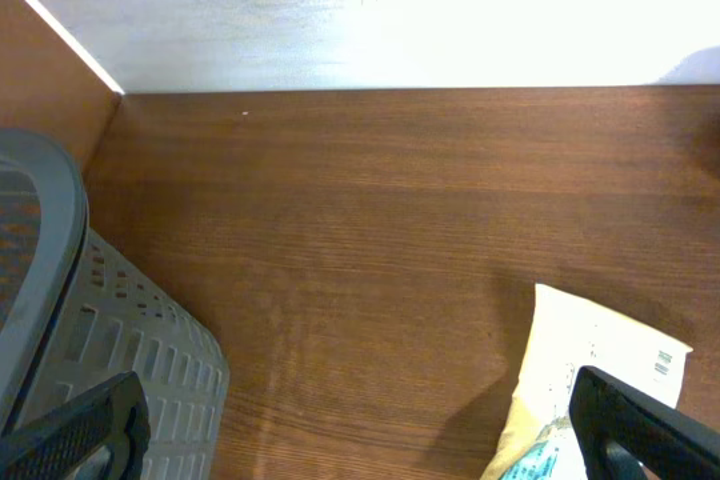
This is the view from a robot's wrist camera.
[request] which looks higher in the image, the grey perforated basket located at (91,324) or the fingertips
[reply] the grey perforated basket located at (91,324)
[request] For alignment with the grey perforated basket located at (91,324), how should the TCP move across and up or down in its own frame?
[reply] 14.0 cm to the left, 6.4 cm down
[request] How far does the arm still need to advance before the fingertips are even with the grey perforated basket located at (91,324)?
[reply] 10.9 cm
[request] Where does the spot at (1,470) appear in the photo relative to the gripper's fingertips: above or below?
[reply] below
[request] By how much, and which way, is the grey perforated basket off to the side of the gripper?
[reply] 14.0 cm to the left
